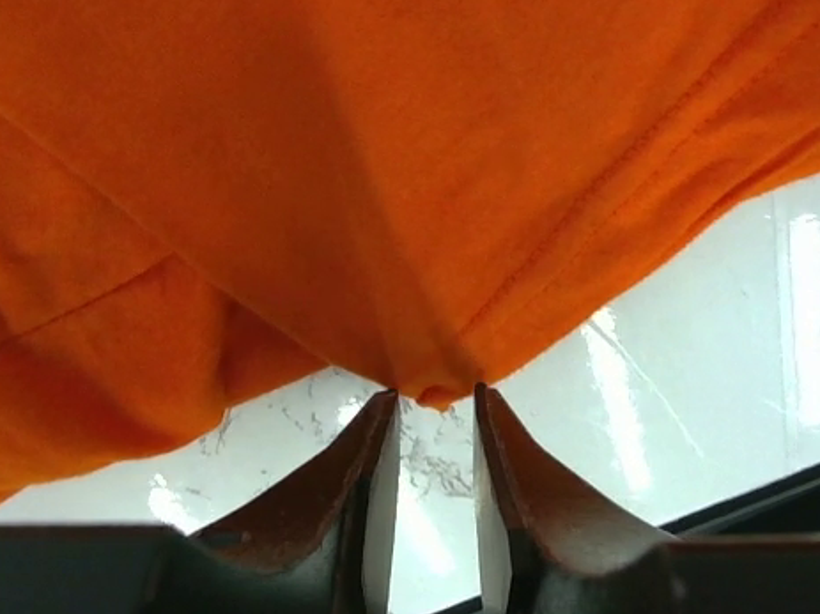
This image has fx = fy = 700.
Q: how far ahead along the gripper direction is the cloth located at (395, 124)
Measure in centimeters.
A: Around 1.9cm to go.
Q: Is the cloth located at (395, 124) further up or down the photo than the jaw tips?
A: In the photo, the cloth located at (395, 124) appears further up.
